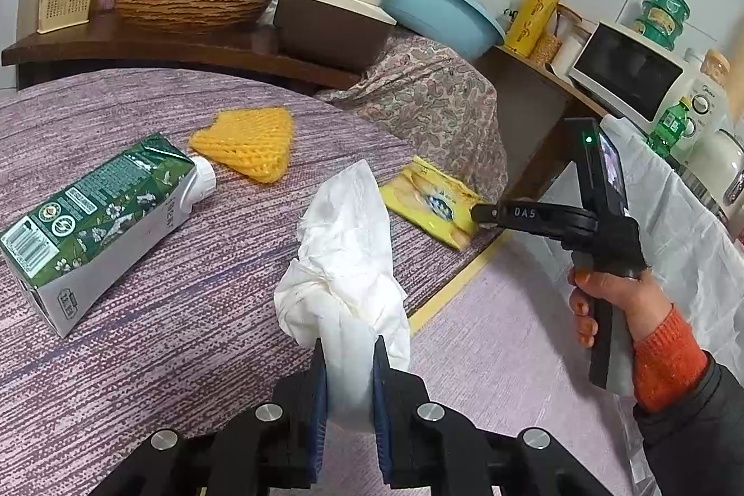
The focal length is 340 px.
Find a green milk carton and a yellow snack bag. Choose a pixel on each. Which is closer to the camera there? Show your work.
Green milk carton: at (70, 246), depth ≈ 11.1 cm
Yellow snack bag: at (425, 196), depth ≈ 32.7 cm
Compare the depths: 11.1 < 32.7
Closer to the camera: green milk carton
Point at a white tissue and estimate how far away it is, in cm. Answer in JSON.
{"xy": [341, 294], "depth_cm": 12.3}
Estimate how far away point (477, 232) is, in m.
0.337
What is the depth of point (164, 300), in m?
0.166
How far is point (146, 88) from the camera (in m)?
0.304
